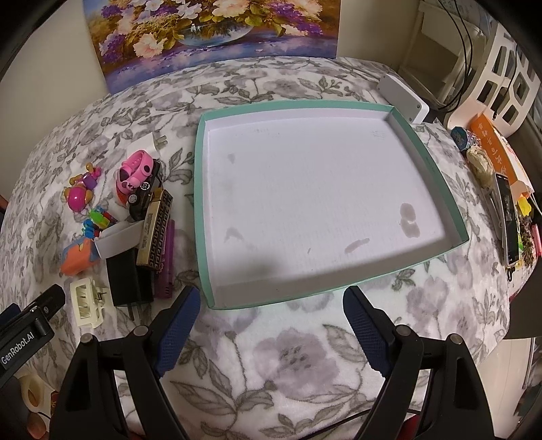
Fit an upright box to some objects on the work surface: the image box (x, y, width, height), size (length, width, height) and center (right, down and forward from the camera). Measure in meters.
black power adapter: [106, 247, 47, 74]; [0.060, 0.047, 0.030]; [-0.132, 0.062, 0.159] m
white tray: [194, 101, 274, 208]; [0.321, 0.238, 0.020]; [0.083, -0.055, 0.216] m

